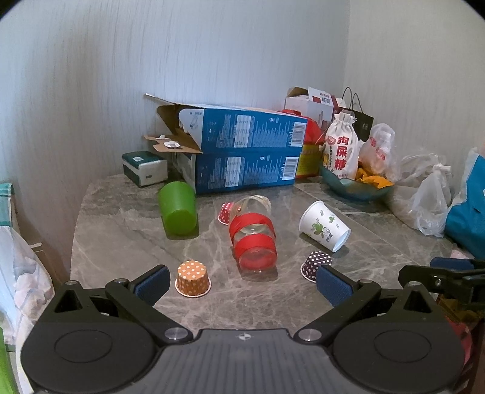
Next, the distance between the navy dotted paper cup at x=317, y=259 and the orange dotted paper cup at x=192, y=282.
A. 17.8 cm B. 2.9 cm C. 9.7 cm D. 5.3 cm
A.
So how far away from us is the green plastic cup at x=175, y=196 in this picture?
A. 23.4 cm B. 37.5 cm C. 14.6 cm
B.
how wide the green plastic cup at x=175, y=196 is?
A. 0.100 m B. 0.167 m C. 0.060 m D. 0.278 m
C.
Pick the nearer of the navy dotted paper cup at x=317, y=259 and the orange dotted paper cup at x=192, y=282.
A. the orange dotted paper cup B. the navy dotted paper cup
A.
